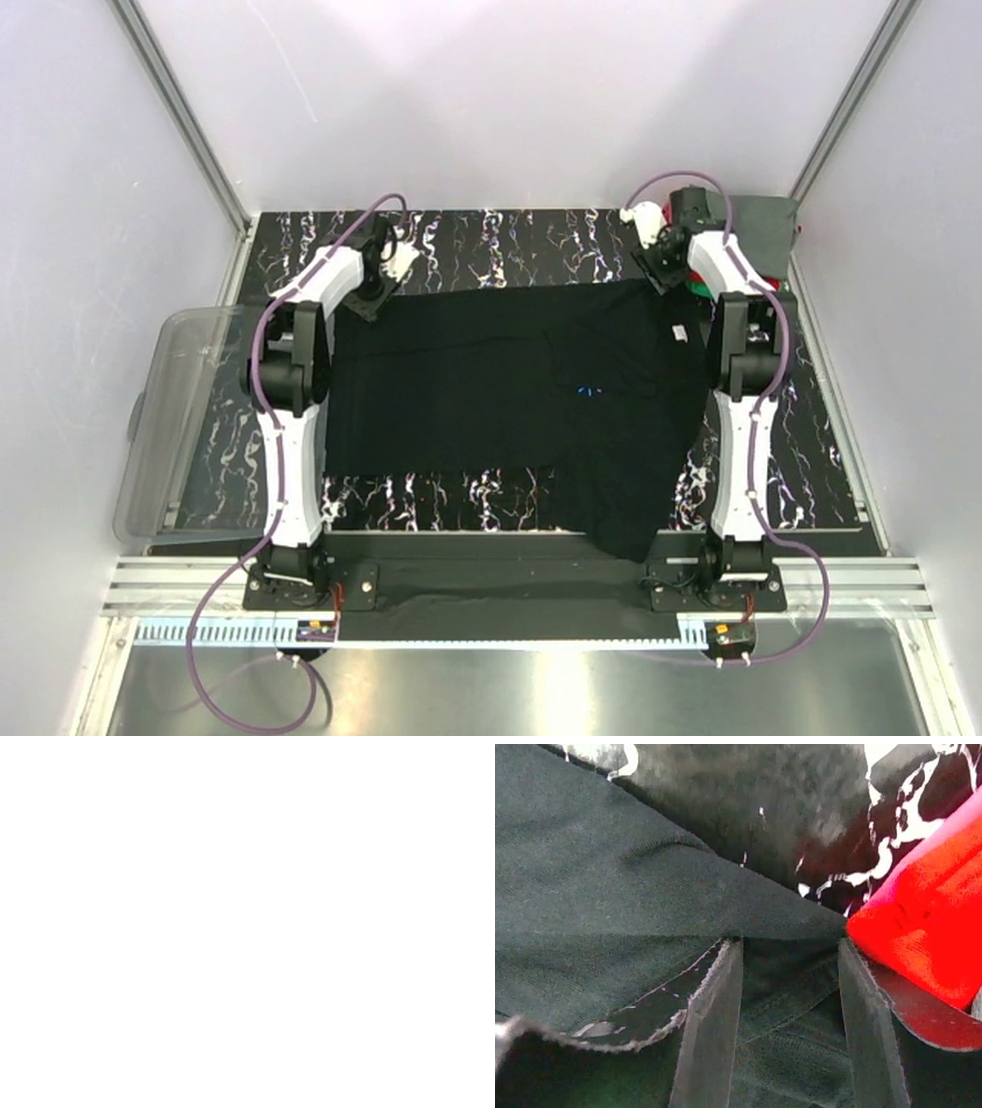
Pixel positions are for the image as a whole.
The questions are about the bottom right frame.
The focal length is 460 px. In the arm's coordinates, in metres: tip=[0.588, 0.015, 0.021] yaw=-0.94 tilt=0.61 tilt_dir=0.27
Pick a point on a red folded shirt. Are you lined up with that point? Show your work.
Red folded shirt: at (977, 890)
Where the gripper would land if lowered vertically: (789, 942)
Error right in the image: about 0.040 m
Error up in the image: about 0.026 m
Image right, in the arm's axes = (cos(yaw), sin(yaw)) = (cos(-0.94), sin(-0.94)) = (0.590, -0.808)
Image up, in the arm's axes = (-sin(yaw), cos(yaw)) = (0.808, 0.590)
Move = error right * image right + error up * image up = 0.040 * (0.590, -0.808) + 0.026 * (0.808, 0.590) = (0.045, -0.017) m
Target = tip + move = (0.588, 0.015) + (0.045, -0.017) = (0.633, -0.002) m
Distance to move = sqrt(0.045^2 + (-0.017)^2) = 0.048 m
Lined up (within 0.02 m)? 0.048 >= 0.02, so no
